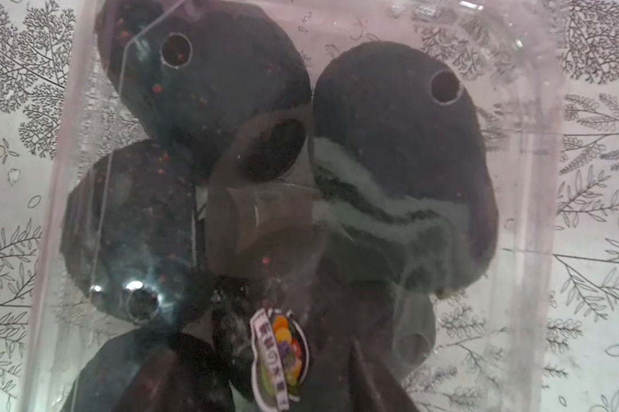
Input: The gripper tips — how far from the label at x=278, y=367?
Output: Roughly 0.5 cm.
